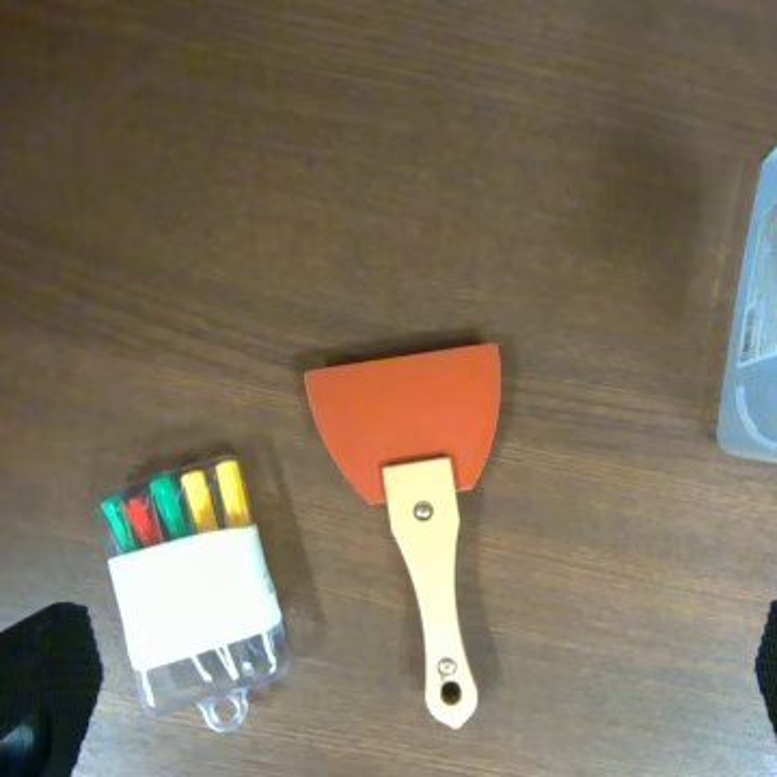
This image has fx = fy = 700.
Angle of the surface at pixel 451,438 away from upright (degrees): 89
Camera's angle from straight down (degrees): 7
